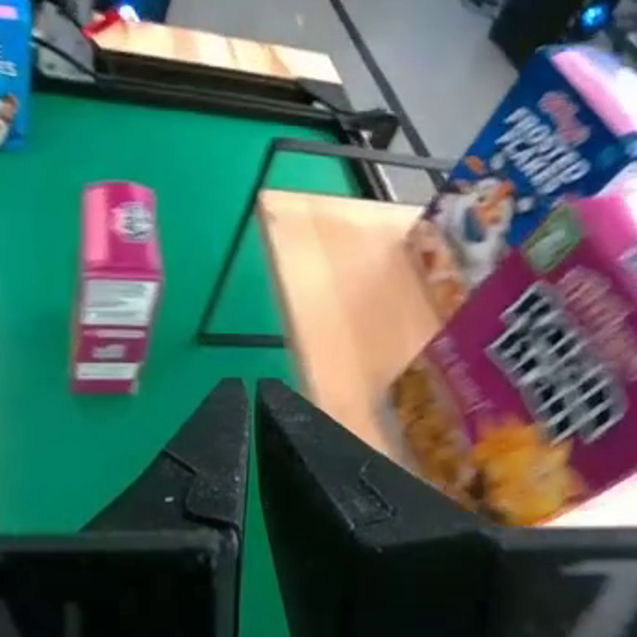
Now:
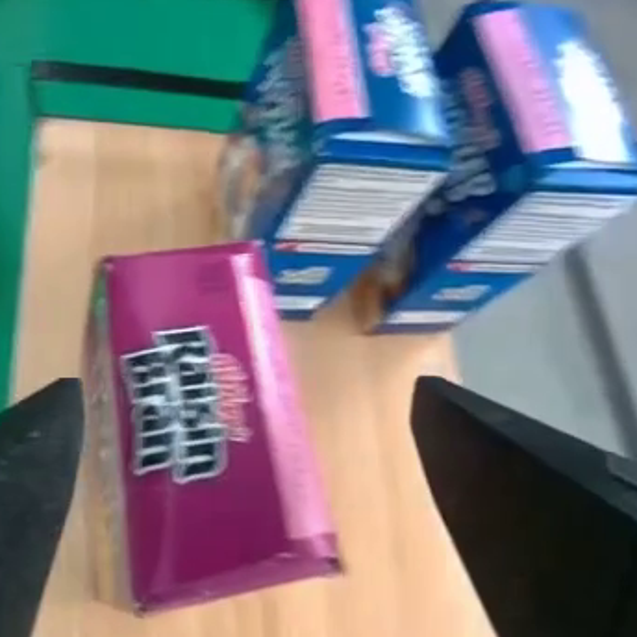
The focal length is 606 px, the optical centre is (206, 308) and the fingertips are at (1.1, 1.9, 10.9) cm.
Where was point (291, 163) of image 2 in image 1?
[572, 177]
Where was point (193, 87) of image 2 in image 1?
[385, 162]
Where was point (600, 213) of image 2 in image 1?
out of view
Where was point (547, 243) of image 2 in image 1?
out of view
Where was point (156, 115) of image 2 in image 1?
[347, 190]
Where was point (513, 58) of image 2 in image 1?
out of view
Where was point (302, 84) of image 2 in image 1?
[587, 115]
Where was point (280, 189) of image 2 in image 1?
[567, 196]
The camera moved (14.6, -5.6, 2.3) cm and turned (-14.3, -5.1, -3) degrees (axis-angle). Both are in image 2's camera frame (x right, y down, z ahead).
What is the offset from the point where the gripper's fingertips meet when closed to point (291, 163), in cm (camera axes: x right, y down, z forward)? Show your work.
Match in image 1: (572, 177)
Lens distortion: small
Corrected for the turn = (572, 177) rotated by (14.3, 5.1, 3) degrees = (701, 16)
Disparity in x = 701 - 291 = 410 px
Pixels from centre = 701 - 206 = 495 px
Depth = (focal length * move right - pixels from centre * move ahead) / disparity = (606 * 14.6 - 495 * 2.3) / 410 = (8847.6 - 1138.5) / 410 = 7709.1 / 410 = 18.8 cm
Right of the camera = (x - centre x) * depth / focal length = (291 - 206) * 18.8 / 606 = 2.6 cm
Down from the camera = (y - centre y) * depth / focal length = (163 - 308) * 18.8 / 606 = -4.5 cm
From the fingertips = (right, down, depth) - fingertips = (2.6, -4.5, 18.8) - (1.1, 1.9, 10.9) = (1.5, -6.4, 7.9) cm
Between the fingers? no
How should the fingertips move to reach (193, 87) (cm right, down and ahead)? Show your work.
Match in image 1: (385, 162)
Lens distortion: small
Corrected for the turn = (385, 162) rotated by (14.3, 5.1, 3) degrees = (480, -8)
Disparity in x = 480 - 193 = 287 px
Pixels from centre = 480 - 206 = 274 px
Depth = (focal length * move right - pixels from centre * move ahead) / disparity = (606 * 14.6 - 274 * 2.3) / 287 = (8847.6 - 630.2) / 287 = 8217.4 / 287 = 28.6 cm
Right of the camera = (x - centre x) * depth / focal length = (193 - 206) * 28.6 / 606 = -0.6 cm
Down from the camera = (y - centre y) * depth / focal length = (87 - 308) * 28.6 / 606 = -10.4 cm
From the fingertips = (right, down, depth) - fingertips = (-0.6, -10.4, 28.6) - (1.1, 1.9, 10.9) = (-1.7, -12.3, 17.7) cm
Between the fingers? no
